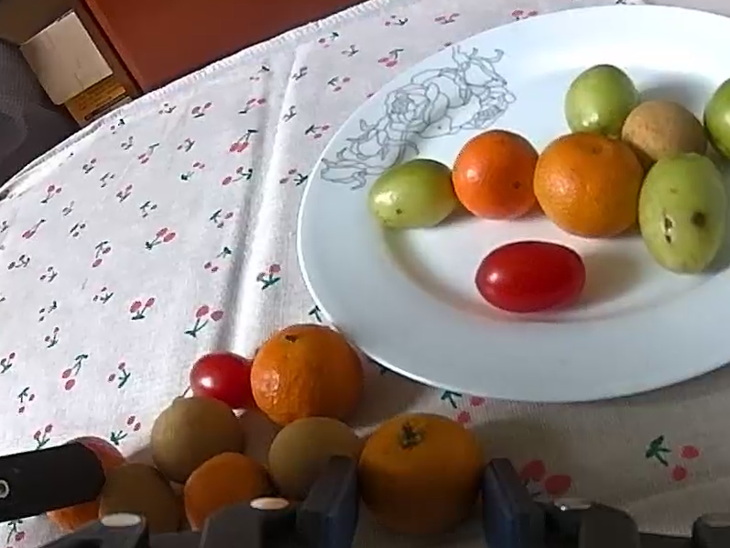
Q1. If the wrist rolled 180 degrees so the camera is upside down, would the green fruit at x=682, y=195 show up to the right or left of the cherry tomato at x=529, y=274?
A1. Left.

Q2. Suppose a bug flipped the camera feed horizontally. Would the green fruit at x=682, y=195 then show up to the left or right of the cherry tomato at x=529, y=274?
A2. Left.

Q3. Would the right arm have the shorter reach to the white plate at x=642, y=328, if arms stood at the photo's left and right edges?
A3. Yes.

